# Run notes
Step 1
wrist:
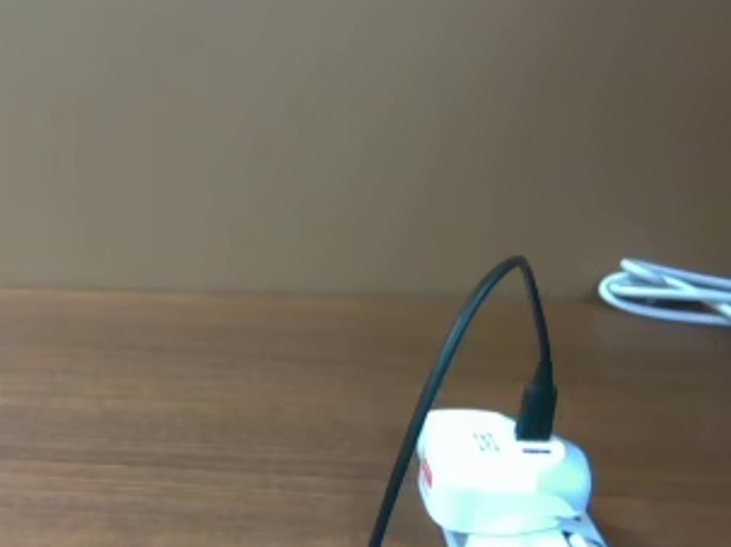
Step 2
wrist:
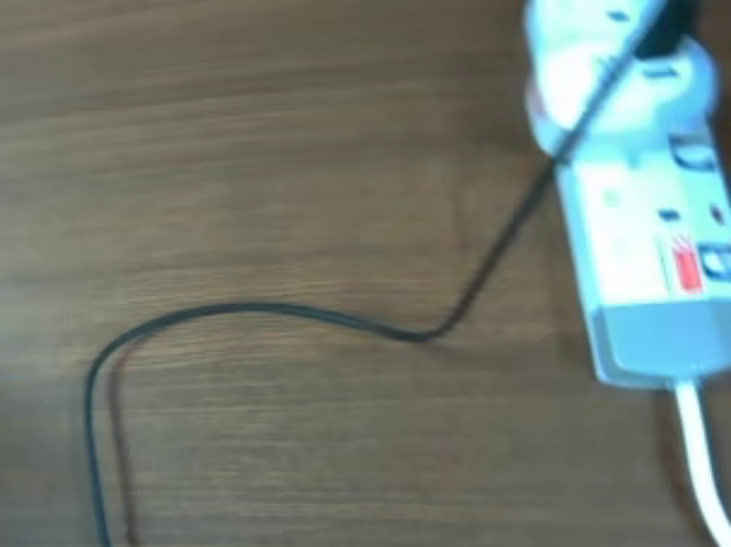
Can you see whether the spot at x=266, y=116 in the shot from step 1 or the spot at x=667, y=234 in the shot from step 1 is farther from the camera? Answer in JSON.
{"value": "spot at x=667, y=234 in the shot from step 1"}
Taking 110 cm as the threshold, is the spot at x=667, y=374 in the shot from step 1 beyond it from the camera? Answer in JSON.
{"value": false}
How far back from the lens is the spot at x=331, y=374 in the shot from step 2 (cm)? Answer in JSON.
{"value_cm": 37.4}
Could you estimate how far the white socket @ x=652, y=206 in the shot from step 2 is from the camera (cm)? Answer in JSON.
{"value_cm": 38.5}
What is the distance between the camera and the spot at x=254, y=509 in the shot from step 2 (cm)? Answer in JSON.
{"value_cm": 34.8}
